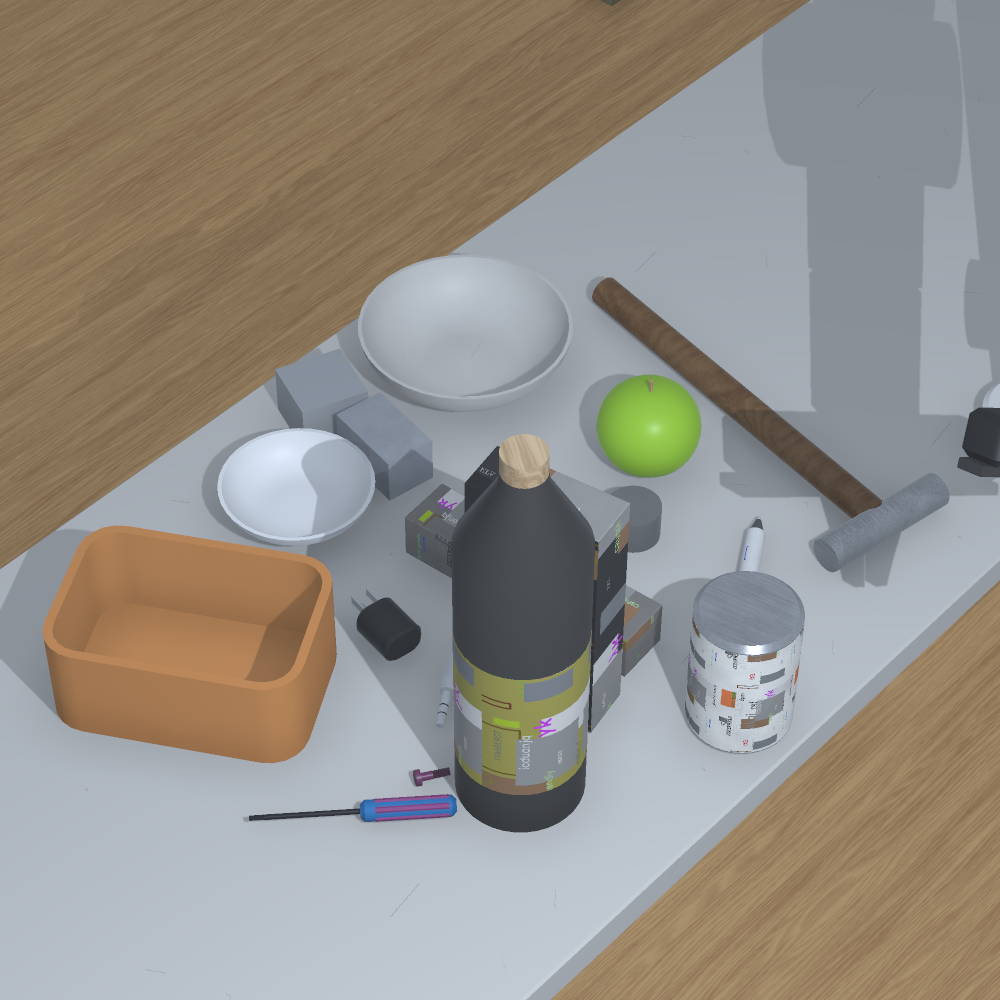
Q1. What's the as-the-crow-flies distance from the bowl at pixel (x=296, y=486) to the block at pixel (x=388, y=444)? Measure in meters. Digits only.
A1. 0.08

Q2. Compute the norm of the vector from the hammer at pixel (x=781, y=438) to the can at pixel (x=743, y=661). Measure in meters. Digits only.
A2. 0.30

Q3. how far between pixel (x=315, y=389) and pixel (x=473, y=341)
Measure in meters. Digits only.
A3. 0.16

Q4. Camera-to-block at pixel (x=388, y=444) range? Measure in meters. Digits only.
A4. 2.01

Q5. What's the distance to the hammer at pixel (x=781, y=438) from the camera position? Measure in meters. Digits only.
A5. 2.03

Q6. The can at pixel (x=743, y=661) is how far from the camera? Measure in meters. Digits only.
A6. 1.78

